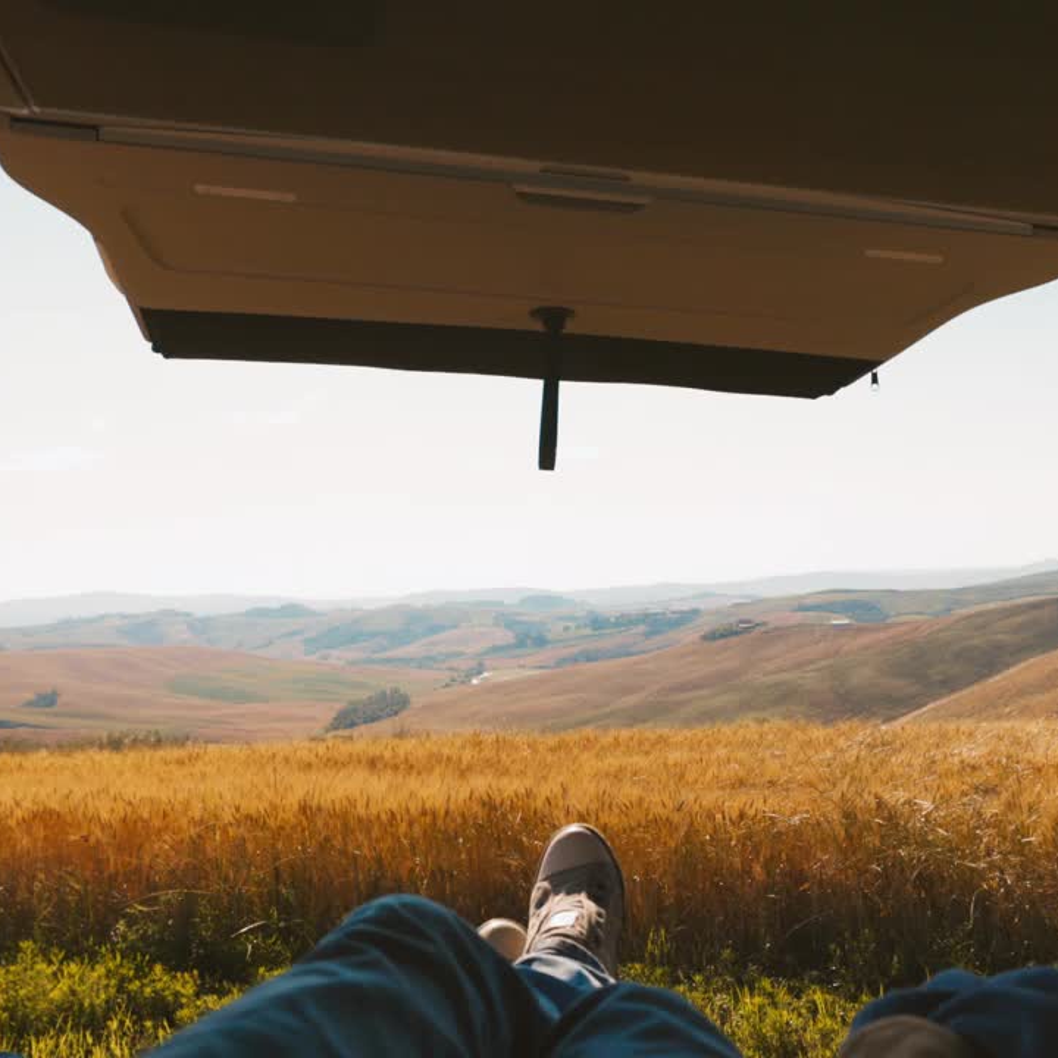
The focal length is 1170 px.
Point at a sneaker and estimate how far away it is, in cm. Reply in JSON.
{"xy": [576, 897], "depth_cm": 155.0}
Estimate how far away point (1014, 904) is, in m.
2.114
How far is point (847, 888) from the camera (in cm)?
212.2
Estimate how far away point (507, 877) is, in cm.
219.4
